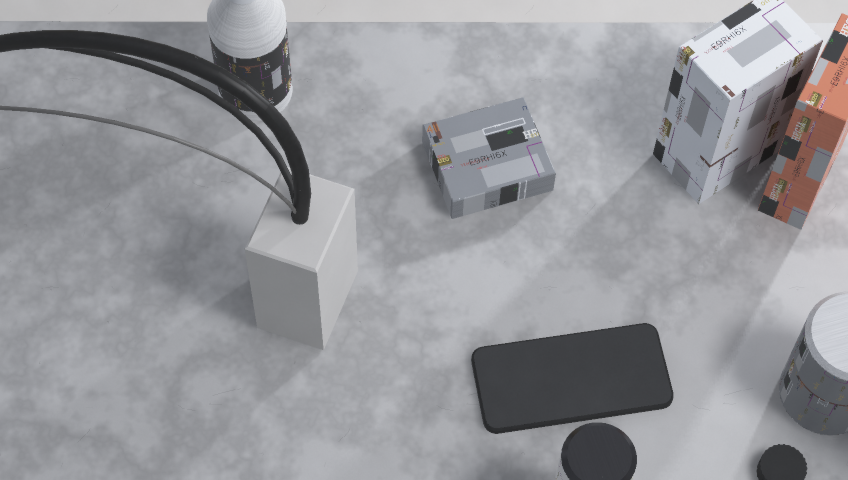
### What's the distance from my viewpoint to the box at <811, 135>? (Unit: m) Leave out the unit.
1.36

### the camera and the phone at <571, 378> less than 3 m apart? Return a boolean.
true

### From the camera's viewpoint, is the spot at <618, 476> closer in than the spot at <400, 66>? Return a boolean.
true

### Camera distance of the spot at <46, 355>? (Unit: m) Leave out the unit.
1.41

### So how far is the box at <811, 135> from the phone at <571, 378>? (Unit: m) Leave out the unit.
0.26

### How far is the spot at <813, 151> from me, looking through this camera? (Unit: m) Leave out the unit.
1.38

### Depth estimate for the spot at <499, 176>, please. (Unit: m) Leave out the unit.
1.46

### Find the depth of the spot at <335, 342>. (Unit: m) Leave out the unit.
1.42

